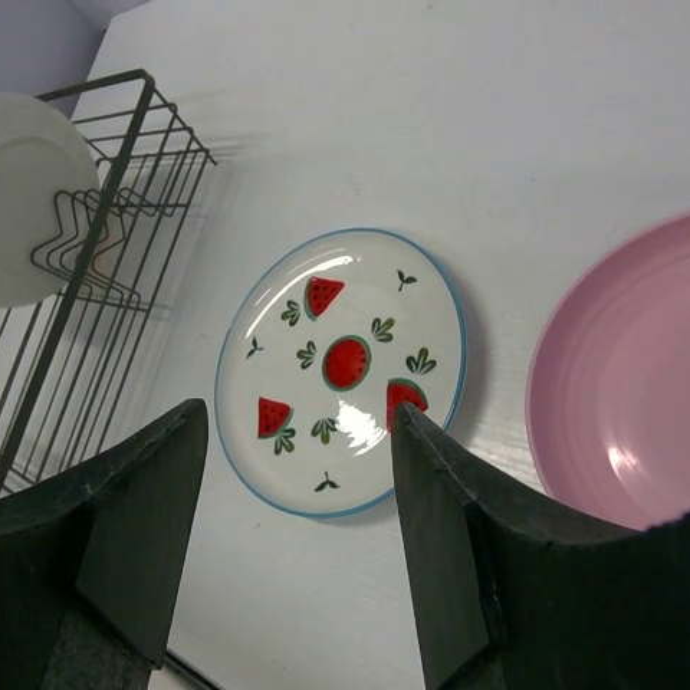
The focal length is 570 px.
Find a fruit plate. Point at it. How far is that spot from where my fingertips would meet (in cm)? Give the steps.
Where the fingertips would meet: pixel (296, 413), depth ≈ 14.9 cm
Fruit plate: pixel (350, 331), depth ≈ 40.4 cm
Forward = object depth − fingertip depth = 40.4 − 14.9 = 25.5 cm
Right of the fingertips ≈ 2.8 cm
Down from the fingertips ≈ -2.6 cm
Straight-line distance = √(forward² + right² + down²) = √(25.5² + 2.8² + (-2.6)²) = 25.8 cm
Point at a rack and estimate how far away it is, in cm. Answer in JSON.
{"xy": [23, 345], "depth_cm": 68.8}
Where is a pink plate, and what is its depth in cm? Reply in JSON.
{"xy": [646, 391], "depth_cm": 29.0}
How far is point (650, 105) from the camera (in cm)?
33.9
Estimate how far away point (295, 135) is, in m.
0.52
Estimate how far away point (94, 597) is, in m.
0.08
